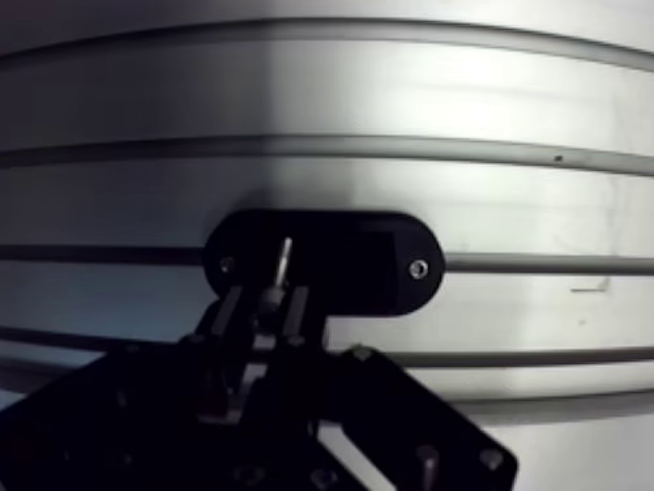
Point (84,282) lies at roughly 23cm from the camera.
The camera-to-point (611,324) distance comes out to 22cm.
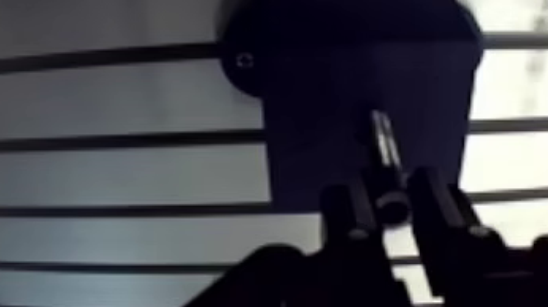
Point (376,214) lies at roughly 16cm from the camera.
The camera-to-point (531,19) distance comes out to 26cm.
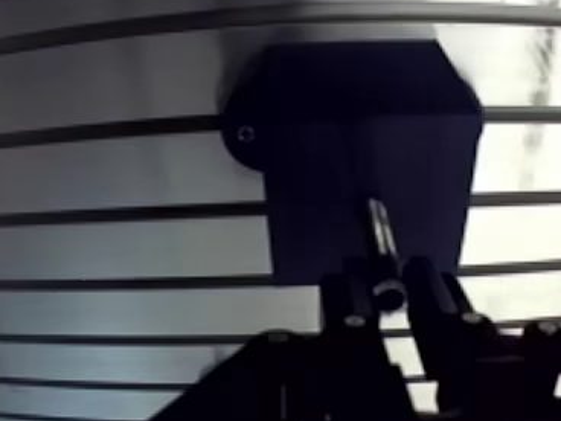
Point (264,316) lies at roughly 34cm from the camera.
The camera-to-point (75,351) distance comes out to 37cm.
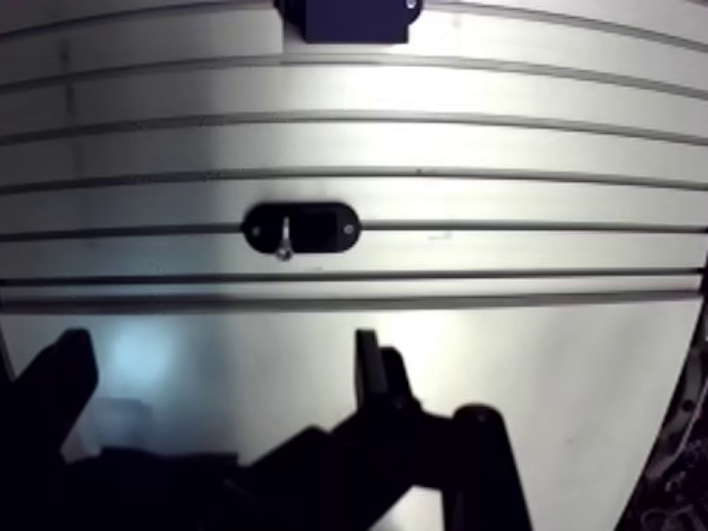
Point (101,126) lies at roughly 44cm from the camera.
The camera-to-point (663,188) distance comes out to 50cm.
